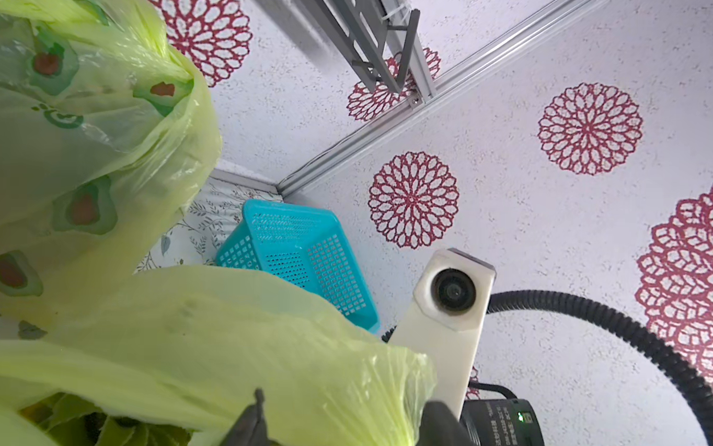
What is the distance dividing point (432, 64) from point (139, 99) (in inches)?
23.08

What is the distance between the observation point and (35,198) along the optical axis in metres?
0.204

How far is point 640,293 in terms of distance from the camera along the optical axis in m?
0.627

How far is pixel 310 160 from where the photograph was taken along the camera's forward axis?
0.844 m

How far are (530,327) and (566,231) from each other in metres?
0.190

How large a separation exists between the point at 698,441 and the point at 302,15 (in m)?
0.886

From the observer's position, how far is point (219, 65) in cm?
46.7

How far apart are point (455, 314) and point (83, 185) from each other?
0.226 meters

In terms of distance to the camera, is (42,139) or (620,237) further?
(620,237)

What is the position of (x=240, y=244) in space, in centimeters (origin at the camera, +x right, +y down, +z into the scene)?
(-17.0, 2.9, 51.2)

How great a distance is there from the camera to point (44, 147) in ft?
0.625

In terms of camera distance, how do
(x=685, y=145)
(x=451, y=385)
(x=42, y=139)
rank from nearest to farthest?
(x=451, y=385)
(x=42, y=139)
(x=685, y=145)

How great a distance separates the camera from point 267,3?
413mm

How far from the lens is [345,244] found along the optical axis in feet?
2.608

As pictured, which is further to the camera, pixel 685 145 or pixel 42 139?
pixel 685 145

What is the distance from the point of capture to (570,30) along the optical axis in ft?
2.221

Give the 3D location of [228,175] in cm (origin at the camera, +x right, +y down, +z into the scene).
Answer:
(-24.3, -8.4, 66.1)

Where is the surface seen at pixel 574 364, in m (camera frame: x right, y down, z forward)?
(0.411, 0.251, 0.667)

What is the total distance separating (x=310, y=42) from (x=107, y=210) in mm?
375

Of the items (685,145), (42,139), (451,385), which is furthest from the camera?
(685,145)

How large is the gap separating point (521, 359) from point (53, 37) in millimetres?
792

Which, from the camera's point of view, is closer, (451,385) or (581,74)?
(451,385)

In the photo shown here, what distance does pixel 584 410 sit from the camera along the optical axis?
2.162 ft
